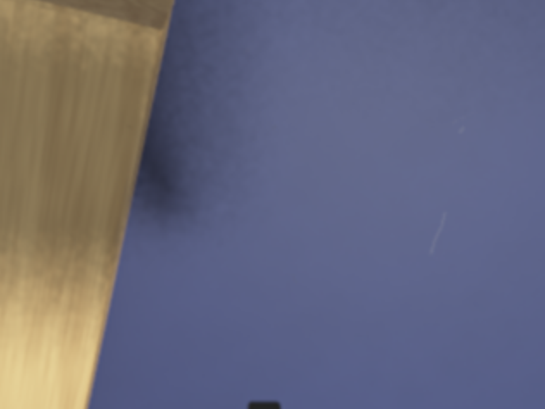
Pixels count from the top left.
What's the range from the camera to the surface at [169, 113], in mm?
163 millimeters
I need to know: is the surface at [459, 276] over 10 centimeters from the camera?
yes
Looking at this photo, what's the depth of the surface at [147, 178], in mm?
170 millimeters
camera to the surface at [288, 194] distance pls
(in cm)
17.4 centimeters
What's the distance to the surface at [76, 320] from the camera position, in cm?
14.1 centimeters
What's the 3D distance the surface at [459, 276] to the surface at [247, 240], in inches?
2.2 inches
